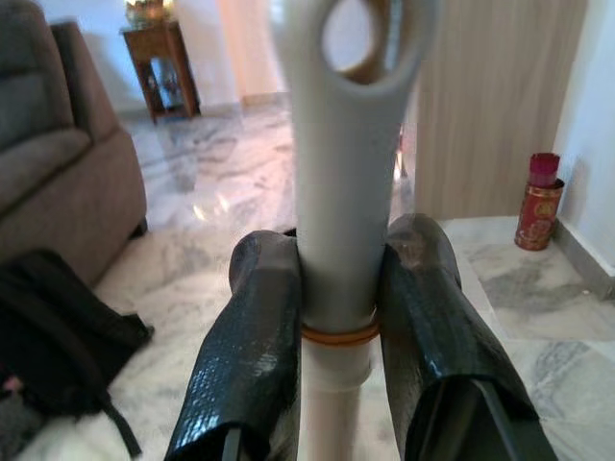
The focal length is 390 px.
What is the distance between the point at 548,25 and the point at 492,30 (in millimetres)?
148

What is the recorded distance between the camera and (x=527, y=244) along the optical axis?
4.263ft

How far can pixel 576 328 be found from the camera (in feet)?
3.370

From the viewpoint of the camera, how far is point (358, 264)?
8.2 cm

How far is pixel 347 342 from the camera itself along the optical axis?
0.304ft

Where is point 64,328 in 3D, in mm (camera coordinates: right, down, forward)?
(-622, 252, 986)

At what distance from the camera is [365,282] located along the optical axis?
0.086 metres

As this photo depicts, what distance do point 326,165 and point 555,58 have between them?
1387 millimetres

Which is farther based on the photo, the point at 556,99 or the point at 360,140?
the point at 556,99

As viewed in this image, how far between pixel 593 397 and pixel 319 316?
1087mm

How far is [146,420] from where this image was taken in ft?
3.204

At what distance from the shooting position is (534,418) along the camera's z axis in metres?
0.077

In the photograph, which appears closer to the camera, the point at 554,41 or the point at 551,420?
the point at 551,420

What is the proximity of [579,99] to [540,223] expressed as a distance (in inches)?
14.94

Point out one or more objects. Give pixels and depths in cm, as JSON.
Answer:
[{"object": "broom handle", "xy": [337, 191], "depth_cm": 7.6}]

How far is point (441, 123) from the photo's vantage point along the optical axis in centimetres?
130.4

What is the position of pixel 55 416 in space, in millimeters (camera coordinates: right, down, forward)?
(-663, 486, 1013)

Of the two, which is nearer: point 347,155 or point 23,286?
point 347,155
